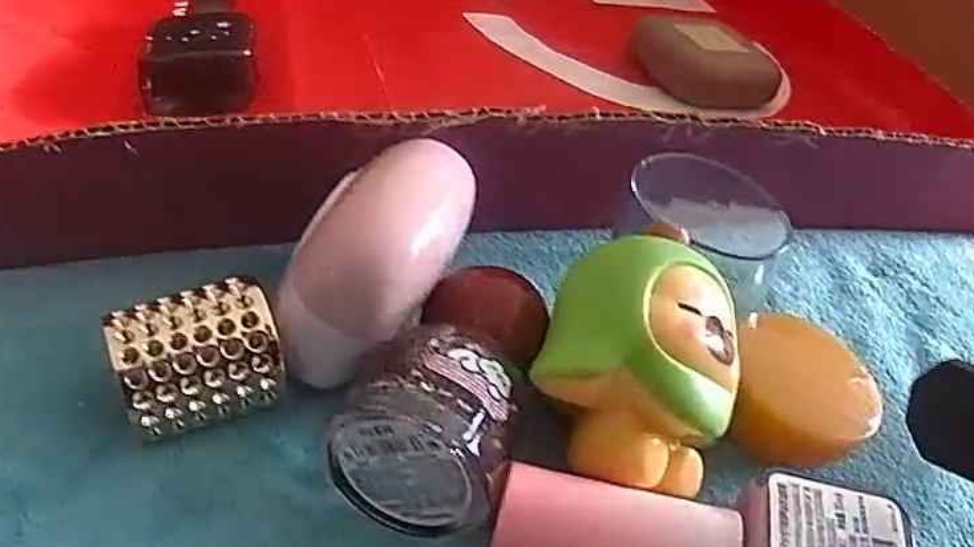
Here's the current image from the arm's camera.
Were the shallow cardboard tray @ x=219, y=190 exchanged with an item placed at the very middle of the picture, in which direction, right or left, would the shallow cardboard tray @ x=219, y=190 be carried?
right

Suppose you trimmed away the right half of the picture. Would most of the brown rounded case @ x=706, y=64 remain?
no

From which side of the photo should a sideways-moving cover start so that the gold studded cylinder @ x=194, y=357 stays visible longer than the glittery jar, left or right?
right

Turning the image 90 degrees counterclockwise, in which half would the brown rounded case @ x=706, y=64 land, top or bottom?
top

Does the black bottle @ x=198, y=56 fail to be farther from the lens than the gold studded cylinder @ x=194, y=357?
no

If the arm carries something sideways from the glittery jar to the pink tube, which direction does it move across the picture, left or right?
right

